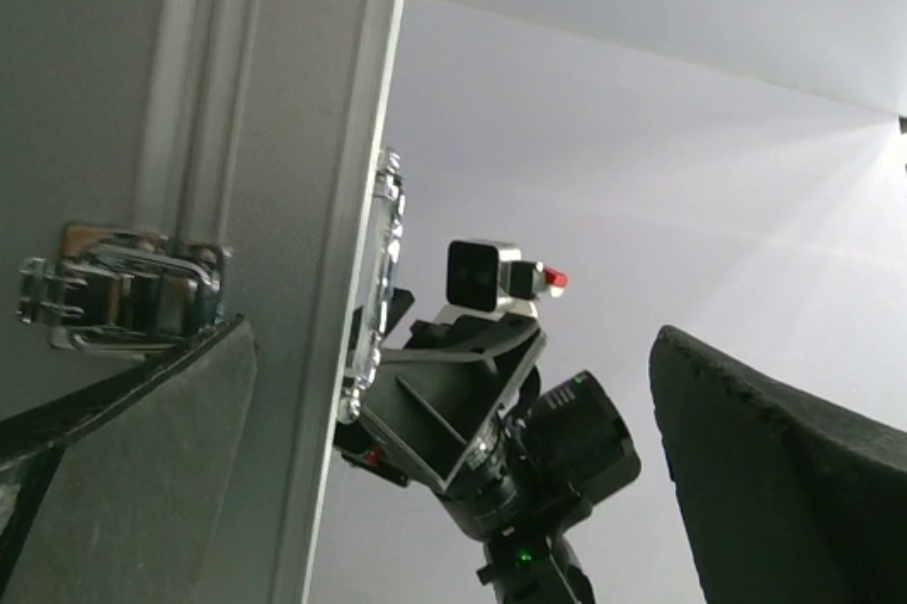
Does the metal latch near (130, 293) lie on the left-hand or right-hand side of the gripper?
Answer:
left
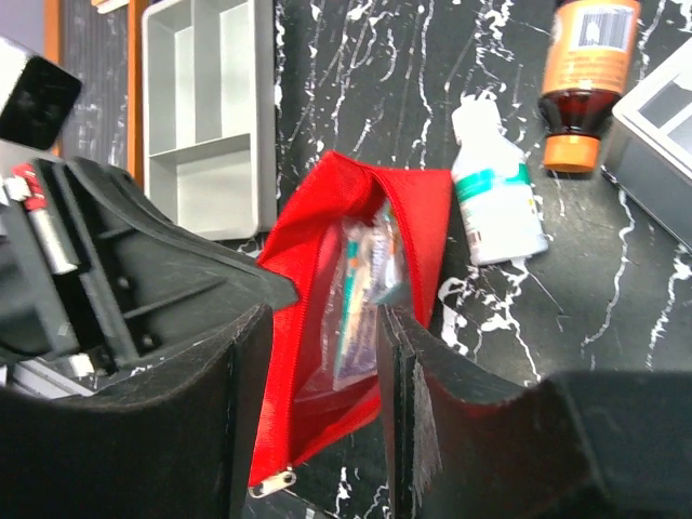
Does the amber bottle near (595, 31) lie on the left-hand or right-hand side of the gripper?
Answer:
right
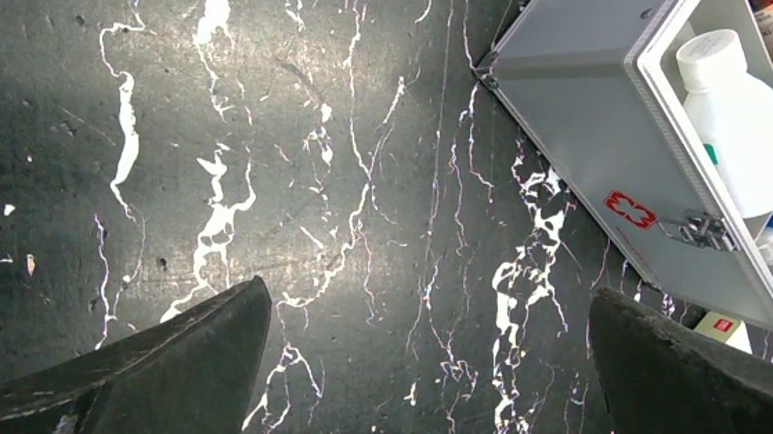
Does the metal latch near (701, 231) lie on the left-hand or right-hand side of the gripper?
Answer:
right
